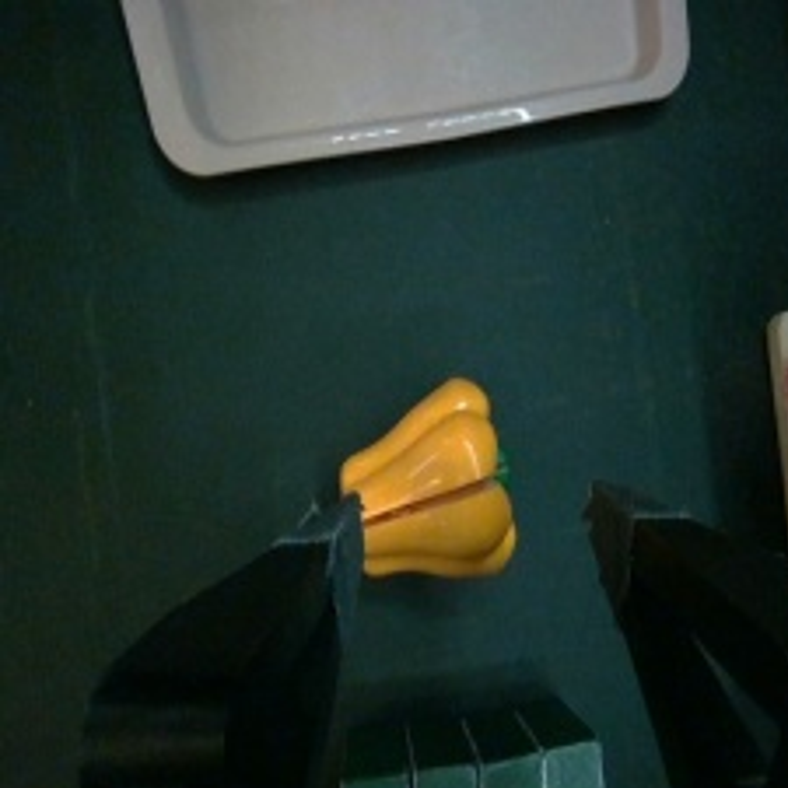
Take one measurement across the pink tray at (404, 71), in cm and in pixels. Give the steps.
Physical size ~ 22.9 cm
Edges: (141, 87), (677, 87)
Size in pixels = 677 - 141 = 536 px
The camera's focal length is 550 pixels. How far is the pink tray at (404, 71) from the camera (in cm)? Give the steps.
Distance from the camera = focal length * physical size / size in pixels = 550 * 22.9 / 536 = 23.5 cm
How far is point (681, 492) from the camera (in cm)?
24.4
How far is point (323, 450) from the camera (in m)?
0.22
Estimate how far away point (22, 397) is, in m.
0.20
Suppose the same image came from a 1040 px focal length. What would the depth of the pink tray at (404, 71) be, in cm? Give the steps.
Distance from the camera = focal length * physical size / size in pixels = 1040 * 22.9 / 536 = 44.4 cm
